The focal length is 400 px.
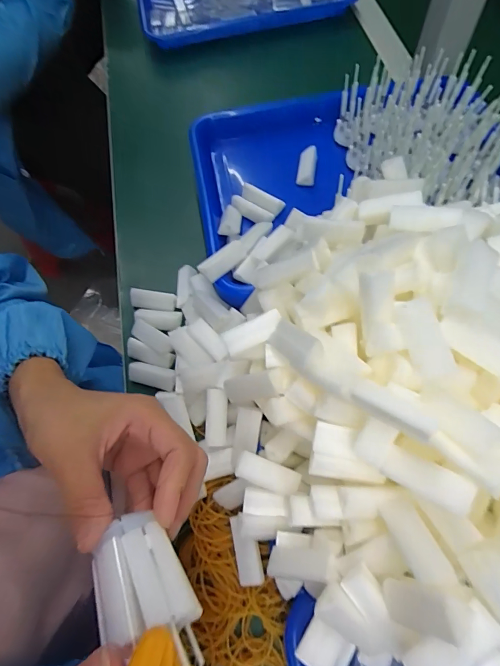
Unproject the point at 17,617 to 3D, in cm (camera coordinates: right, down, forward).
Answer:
(-15.4, 18.9, 26.2)

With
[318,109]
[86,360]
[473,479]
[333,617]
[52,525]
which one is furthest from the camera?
[318,109]

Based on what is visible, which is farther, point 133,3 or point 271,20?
point 133,3

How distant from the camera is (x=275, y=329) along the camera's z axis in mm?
275

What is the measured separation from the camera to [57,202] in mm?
990

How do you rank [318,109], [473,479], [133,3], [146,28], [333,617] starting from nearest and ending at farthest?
[473,479]
[333,617]
[318,109]
[146,28]
[133,3]

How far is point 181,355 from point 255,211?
17.1 cm

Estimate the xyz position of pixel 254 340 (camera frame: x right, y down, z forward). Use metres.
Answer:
(0.003, 0.005, 0.278)

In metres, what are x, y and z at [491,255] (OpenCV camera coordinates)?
(0.138, -0.044, 0.226)

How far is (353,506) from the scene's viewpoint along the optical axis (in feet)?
0.764

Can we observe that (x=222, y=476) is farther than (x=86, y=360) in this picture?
No

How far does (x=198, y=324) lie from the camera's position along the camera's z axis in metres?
0.347

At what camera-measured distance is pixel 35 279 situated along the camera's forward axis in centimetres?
42.5

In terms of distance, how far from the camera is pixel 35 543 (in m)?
0.275

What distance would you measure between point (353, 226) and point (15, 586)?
0.339m

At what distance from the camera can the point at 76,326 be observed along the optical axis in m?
0.353

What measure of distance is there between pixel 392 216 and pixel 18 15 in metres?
0.760

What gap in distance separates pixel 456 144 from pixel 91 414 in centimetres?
44.5

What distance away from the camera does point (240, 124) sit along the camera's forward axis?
472mm

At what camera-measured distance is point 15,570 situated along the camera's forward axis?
26.0 cm

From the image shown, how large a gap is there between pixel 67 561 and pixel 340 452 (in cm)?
23.2

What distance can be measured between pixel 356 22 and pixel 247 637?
799 mm

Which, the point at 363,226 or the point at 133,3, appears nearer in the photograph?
the point at 363,226
